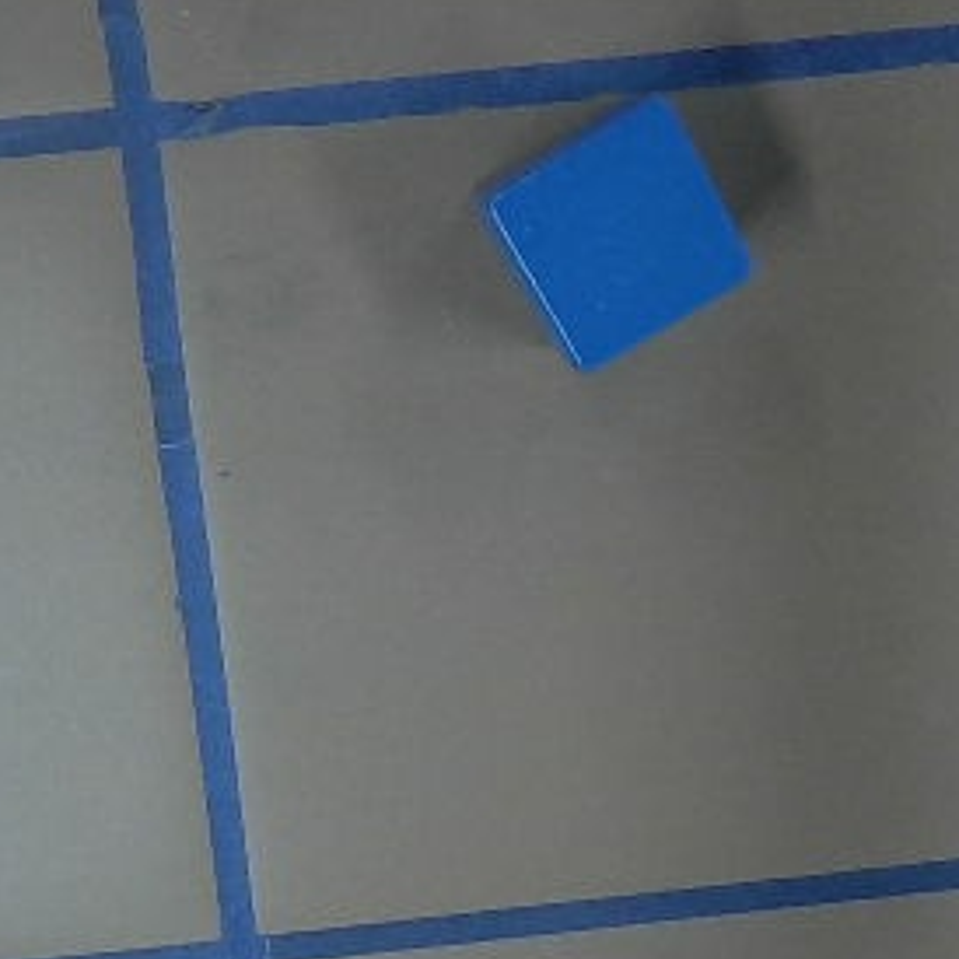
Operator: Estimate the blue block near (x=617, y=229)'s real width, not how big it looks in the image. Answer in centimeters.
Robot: 4.9 centimeters.
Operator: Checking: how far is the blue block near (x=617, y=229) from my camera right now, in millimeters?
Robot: 389 millimeters.
